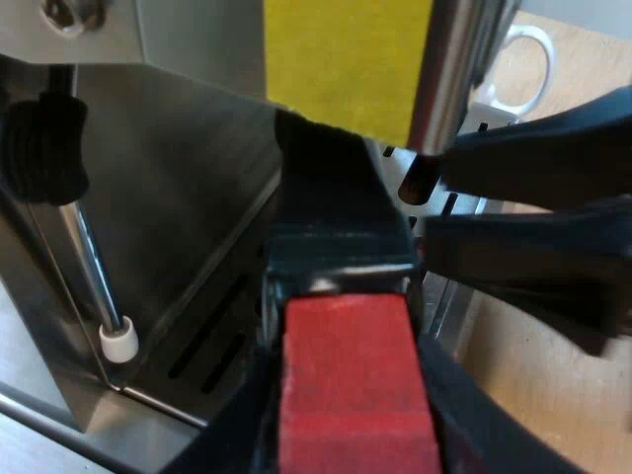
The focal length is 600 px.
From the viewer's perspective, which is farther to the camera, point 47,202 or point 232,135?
point 232,135

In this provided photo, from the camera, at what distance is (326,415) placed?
7.7 cm

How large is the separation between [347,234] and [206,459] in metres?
0.040

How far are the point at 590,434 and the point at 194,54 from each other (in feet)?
0.964

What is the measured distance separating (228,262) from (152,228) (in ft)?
0.219

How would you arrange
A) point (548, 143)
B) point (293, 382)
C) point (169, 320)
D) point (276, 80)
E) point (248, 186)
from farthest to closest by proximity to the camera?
point (248, 186) → point (169, 320) → point (548, 143) → point (276, 80) → point (293, 382)

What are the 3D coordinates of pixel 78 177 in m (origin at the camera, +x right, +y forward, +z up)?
(-0.068, 0.167, 0.021)

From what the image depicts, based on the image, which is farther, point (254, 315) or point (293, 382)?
point (254, 315)

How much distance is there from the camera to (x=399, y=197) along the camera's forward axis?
0.343 metres

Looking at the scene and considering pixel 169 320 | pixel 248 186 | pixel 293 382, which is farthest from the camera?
pixel 248 186

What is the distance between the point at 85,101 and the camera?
176 mm

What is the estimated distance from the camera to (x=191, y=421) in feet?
0.780

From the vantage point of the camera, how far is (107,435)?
236 millimetres

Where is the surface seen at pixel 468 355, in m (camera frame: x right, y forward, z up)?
(0.082, 0.340, -0.059)

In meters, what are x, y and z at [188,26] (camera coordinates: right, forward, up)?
(-0.022, 0.099, 0.037)

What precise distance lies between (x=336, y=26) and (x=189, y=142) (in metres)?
0.162

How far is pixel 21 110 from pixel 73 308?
0.082 metres

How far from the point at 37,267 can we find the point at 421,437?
0.150 metres

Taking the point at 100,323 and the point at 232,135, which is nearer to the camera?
the point at 100,323

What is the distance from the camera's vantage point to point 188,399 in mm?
245

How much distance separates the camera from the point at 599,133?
20.7 centimetres

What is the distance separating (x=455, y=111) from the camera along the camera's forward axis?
94 millimetres

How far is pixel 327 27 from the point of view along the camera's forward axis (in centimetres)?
9.0
